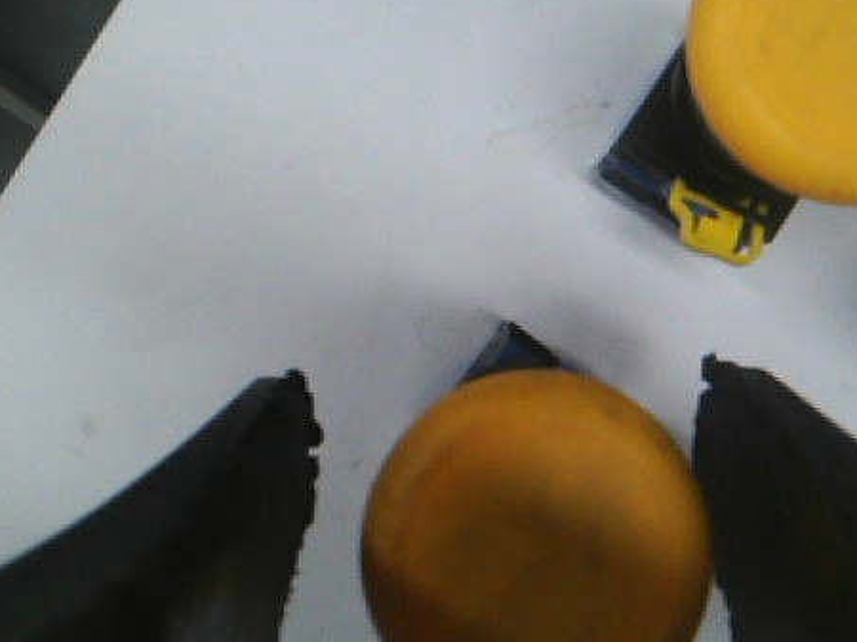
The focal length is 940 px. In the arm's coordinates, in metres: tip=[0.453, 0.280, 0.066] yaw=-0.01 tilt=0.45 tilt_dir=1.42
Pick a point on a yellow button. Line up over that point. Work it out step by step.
Yellow button: at (854, 37)
Spot straight below the gripper: (499, 489)
Gap right in the image ≈ 0.037 m
Gap up in the image ≈ 0.055 m
Image right, in the arm's axes = (cos(yaw), sin(yaw)) = (cos(-0.01), sin(-0.01)) = (1.000, -0.010)
Image up, in the arm's axes = (-sin(yaw), cos(yaw)) = (0.010, 1.000)
Move = gap right · image right + gap up · image up = 0.037 · (1.000, -0.010) + 0.055 · (0.010, 1.000) = (0.038, 0.055) m
Goal = tip + move = (0.453, 0.280) + (0.038, 0.055) = (0.491, 0.335) m
Length of the move = √(0.038² + 0.055²) = 0.067 m
Lined up before the move (within 0.02 m)? 0.067 ≥ 0.02, so no
